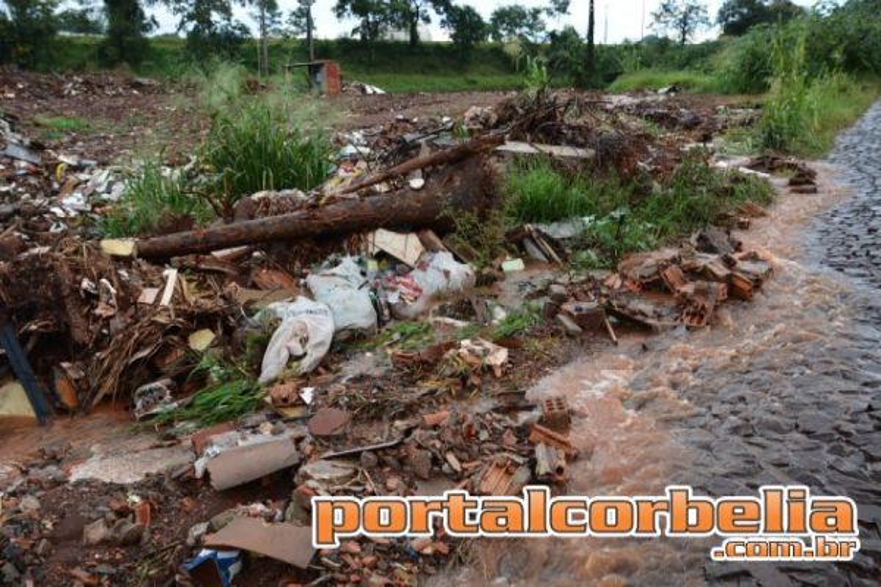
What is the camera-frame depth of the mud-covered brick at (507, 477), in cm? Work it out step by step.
Edges: (478, 477), (531, 477)
Real size across the view ≈ 20.3 cm
Size in the image = 531 - 478 = 53 px
Focal length ≈ 630 px
Depth = focal length × real size / size in the image = 630 × 20.3 / 53 = 241.3 cm
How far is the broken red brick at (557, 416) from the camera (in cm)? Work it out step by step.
Edges: (555, 396), (555, 431)
Real size across the view ≈ 14.8 cm
Size in the image = 431 - 396 = 35 px
Depth = focal length × real size / size in the image = 630 × 14.8 / 35 = 266.4 cm
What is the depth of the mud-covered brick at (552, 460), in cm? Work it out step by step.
Edges: (542, 442), (542, 480)
Real size across the view ≈ 14.8 cm
Size in the image = 480 - 442 = 38 px
Depth = focal length × real size / size in the image = 630 × 14.8 / 38 = 245.4 cm
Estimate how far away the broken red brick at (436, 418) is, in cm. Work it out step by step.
Edges: (422, 421), (450, 413)
Real size across the view ≈ 12.6 cm
Size in the image = √((450 - 422)² + (421 - 413)²) = 29 px
Depth = focal length × real size / size in the image = 630 × 12.6 / 29 = 273.7 cm
